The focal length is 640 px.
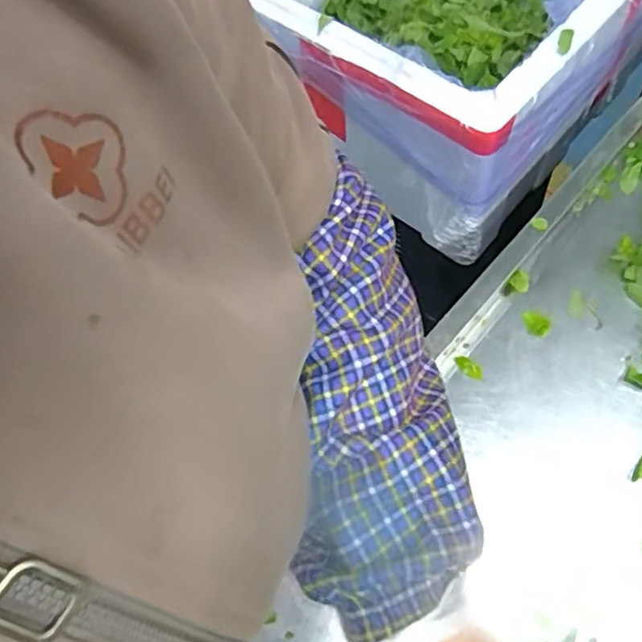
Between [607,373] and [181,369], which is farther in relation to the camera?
[607,373]

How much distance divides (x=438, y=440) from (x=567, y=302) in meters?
0.212

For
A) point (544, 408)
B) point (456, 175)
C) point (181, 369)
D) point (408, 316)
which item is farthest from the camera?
point (456, 175)

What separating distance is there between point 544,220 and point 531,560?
0.254 meters

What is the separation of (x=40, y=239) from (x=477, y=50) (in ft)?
2.262

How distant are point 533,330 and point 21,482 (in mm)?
388

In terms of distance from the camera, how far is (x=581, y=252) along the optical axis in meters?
0.513

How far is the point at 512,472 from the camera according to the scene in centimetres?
44.6

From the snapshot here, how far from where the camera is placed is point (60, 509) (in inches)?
7.18

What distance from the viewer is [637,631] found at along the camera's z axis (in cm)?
40.7

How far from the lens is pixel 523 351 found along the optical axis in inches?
18.88

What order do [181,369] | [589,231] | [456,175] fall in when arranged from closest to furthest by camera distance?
[181,369] < [589,231] < [456,175]

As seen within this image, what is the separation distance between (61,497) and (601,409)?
383 millimetres

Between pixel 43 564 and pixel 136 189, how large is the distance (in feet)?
0.349

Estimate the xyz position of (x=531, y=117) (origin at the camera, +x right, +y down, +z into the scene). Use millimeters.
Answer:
(193, -187, 547)

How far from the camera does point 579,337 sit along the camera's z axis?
48.2 centimetres

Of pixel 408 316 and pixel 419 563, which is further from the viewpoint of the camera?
pixel 408 316

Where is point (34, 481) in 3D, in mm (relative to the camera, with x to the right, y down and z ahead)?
(-72, 39, 177)

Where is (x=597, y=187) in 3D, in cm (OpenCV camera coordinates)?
(24.4, -11.7, 52.7)

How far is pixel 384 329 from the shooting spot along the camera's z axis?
0.347 metres

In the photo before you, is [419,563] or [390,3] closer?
[419,563]

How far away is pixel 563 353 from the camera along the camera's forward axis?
0.476 meters

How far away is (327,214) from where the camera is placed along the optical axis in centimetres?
33.0
